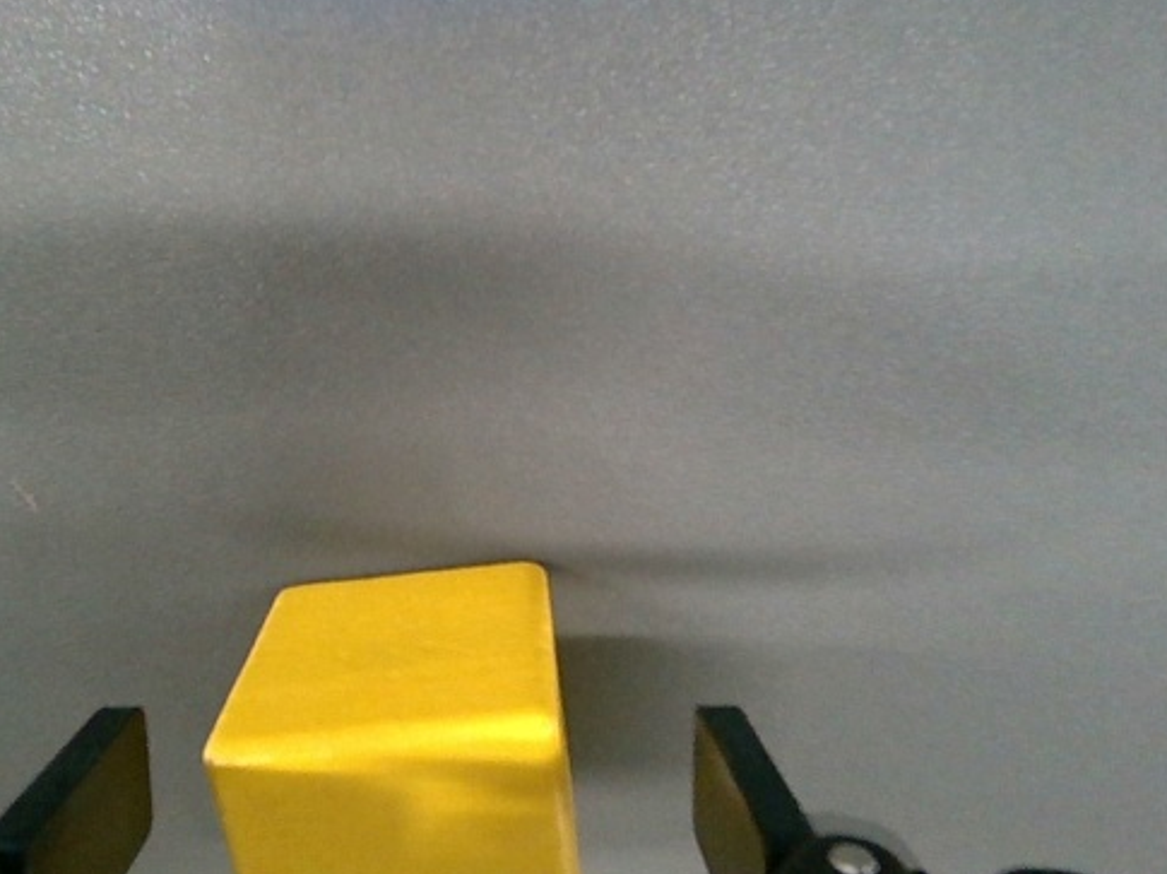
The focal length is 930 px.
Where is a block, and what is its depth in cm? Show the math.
Position in the image: (386, 750)
Edges: (219, 807), (566, 771)
Size in pixels = sqrt((566 - 219)^2 + (807 - 771)^2) = 349 px
Physical size: about 4.7 cm
Distance from the camera = focal length * physical size / size in pixels = 930 * 4.7 / 349 = 12.5 cm
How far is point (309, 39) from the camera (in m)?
0.15
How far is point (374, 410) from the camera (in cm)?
16.3
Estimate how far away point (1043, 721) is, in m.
0.18
